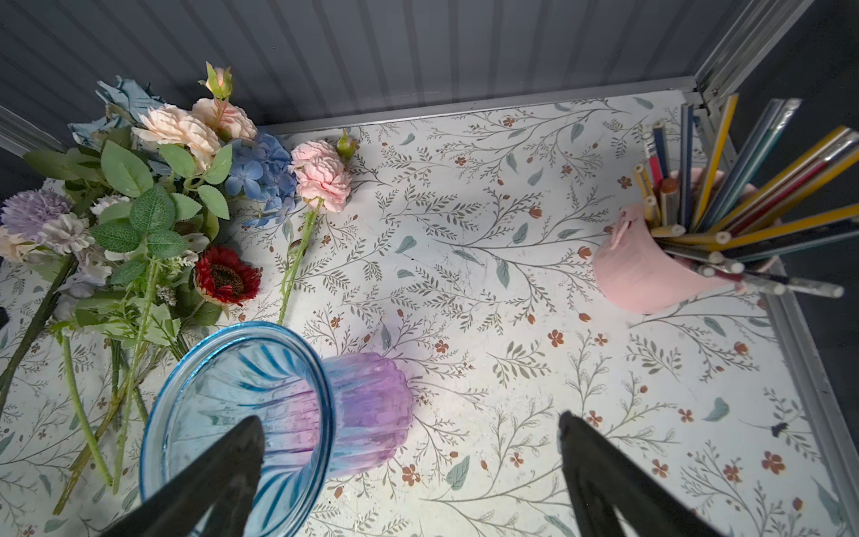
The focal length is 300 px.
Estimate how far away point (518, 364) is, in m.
0.334
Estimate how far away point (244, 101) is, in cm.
51.8
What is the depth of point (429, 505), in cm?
30.3
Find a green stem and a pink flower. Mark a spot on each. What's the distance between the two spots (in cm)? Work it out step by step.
Green stem: pixel (67, 345), depth ≈ 40.8 cm
Pink flower: pixel (317, 166), depth ≈ 37.7 cm
Gap in the image plane ≈ 41.4 cm
Depth gap = 40.8 - 37.7 = 3.1 cm
Total distance = √(gap in the image plane² + depth gap²) = √(41.4² + 3.1²) = 41.5 cm
